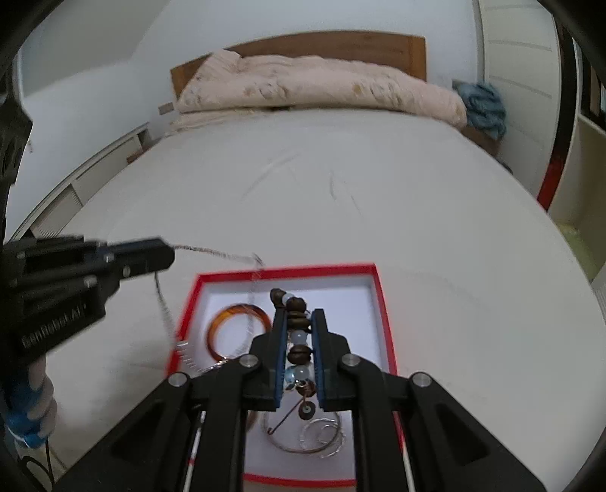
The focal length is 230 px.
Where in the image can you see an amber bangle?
(238, 333)

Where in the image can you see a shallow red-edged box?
(382,303)

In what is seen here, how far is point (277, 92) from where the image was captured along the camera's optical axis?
3.198ft

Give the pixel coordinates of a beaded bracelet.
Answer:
[297, 326]

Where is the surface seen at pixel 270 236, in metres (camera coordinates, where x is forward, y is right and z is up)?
(0.356, -0.045, 0.026)

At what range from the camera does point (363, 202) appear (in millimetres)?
394

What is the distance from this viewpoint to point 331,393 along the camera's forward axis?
0.06 m

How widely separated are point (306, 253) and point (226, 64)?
1.55m

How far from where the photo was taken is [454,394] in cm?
15.9

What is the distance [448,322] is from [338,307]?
0.13 m

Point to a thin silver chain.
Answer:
(212, 251)

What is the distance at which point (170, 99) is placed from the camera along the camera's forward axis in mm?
1420

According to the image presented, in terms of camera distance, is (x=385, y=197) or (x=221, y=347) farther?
(x=385, y=197)

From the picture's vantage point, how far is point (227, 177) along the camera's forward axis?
536 millimetres

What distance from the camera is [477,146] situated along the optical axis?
626 mm

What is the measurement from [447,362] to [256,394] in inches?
8.60

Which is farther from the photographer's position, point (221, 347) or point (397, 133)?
point (397, 133)

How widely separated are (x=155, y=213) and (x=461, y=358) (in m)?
0.62

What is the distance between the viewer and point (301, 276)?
9.93 inches

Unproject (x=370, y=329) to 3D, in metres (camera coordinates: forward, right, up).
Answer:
(0.222, 0.072, -0.078)

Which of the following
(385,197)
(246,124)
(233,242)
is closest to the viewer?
(233,242)
